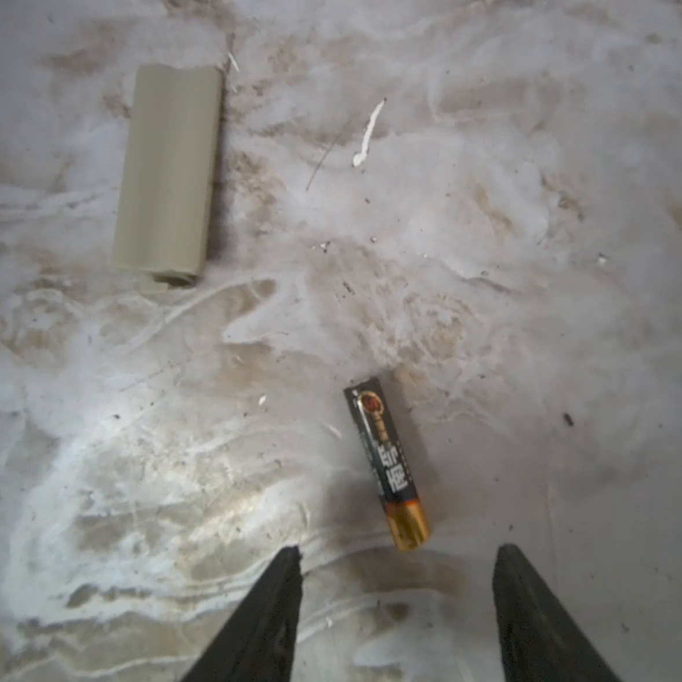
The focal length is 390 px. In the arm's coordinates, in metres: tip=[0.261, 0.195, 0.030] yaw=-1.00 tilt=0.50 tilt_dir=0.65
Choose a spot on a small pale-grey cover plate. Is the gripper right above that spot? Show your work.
Small pale-grey cover plate: at (169, 174)
Where the gripper would land: (395, 549)
Offset right in the picture ≈ -0.062 m
Offset up in the picture ≈ 0.094 m
Picture right, in the arm's axes = (cos(yaw), sin(yaw)) = (cos(-1.00), sin(-1.00)) = (0.540, -0.841)
Picture up, in the arm's axes = (-sin(yaw), cos(yaw)) = (0.841, 0.540)
Move = offset right · picture right + offset up · picture up = -0.062 · (0.540, -0.841) + 0.094 · (0.841, 0.540) = (0.046, 0.103) m
Goal = tip + move = (0.261, 0.195) + (0.046, 0.103) = (0.307, 0.298) m
Distance to move = √(0.046² + 0.103²) = 0.113 m
Lined up (within 0.02 m)? 0.113 ≥ 0.02, so no
